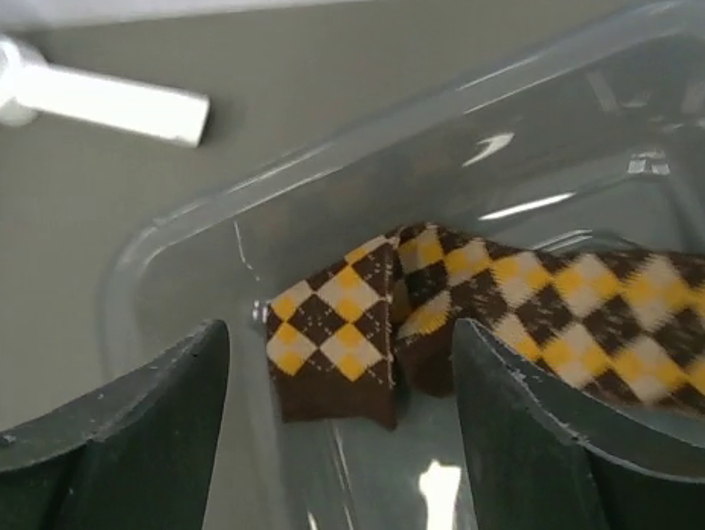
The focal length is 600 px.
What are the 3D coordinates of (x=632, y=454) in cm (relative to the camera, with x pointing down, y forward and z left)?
(2.2, 7.0, -3.3)

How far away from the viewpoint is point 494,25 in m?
0.329

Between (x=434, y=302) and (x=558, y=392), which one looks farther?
(x=434, y=302)

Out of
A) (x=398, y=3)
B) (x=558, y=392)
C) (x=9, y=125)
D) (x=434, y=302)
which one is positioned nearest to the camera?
(x=558, y=392)

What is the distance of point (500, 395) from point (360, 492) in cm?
22.4

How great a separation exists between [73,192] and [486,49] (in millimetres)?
281

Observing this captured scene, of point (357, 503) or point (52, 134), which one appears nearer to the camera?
point (357, 503)

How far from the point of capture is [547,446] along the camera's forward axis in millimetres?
77

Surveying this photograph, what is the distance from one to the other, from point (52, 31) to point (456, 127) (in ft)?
1.102

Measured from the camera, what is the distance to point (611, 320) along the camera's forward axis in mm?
268

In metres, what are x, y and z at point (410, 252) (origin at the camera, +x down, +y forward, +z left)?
(-0.007, 0.300, -0.029)

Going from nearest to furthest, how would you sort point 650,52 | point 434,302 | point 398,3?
point 650,52
point 434,302
point 398,3

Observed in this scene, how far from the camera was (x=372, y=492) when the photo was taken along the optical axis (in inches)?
11.86

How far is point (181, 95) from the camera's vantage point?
36.5cm

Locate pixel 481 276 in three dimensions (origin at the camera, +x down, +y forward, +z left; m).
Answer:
(0.005, 0.285, -0.062)

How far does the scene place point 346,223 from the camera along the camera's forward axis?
0.312 meters

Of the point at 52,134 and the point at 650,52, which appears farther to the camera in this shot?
the point at 52,134

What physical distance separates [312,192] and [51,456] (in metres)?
0.222

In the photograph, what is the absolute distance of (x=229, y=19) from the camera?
387 mm

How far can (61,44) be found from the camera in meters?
0.429

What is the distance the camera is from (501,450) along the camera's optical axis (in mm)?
100

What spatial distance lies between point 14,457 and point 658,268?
10.26 inches

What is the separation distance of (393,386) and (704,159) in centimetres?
18.1
